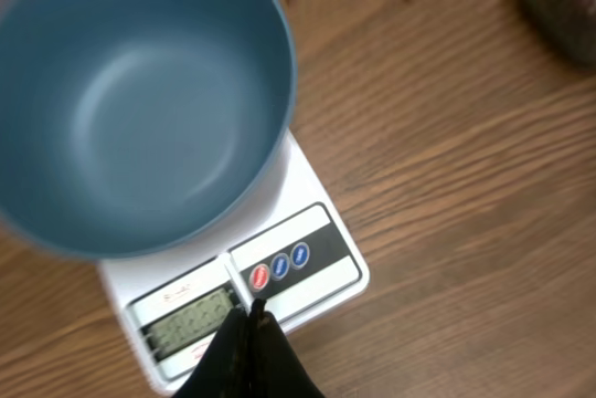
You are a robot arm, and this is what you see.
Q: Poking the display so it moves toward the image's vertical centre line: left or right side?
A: Left.
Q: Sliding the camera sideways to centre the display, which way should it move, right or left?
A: Left.
